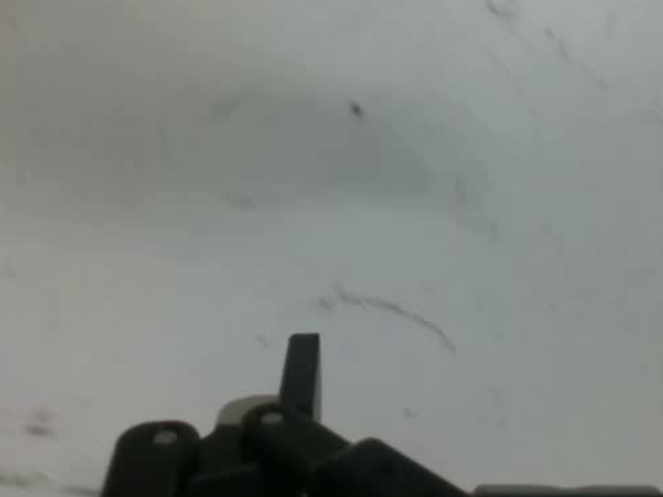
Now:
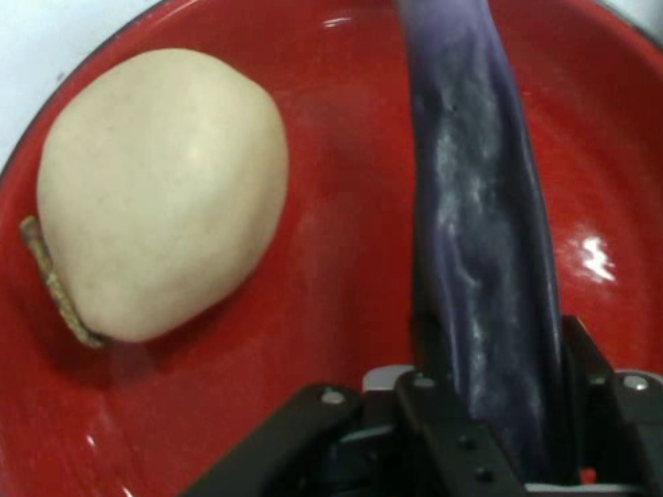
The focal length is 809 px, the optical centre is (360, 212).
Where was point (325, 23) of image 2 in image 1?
out of view
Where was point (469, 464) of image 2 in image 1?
on the gripper
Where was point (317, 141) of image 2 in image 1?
out of view
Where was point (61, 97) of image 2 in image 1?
out of view
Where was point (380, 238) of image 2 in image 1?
out of view
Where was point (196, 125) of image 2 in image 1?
out of view
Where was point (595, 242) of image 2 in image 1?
out of view
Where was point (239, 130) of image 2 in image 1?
out of view
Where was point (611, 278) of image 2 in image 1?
out of view
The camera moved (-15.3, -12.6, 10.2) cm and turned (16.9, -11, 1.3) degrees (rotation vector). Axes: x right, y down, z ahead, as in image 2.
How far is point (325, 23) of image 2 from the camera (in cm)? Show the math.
Match in image 1: out of view, so can't triangulate
Depth: about 29.5 cm
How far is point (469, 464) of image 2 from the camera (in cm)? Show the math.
Match in image 1: it moves with the camera, so can't triangulate
Depth: about 10.6 cm
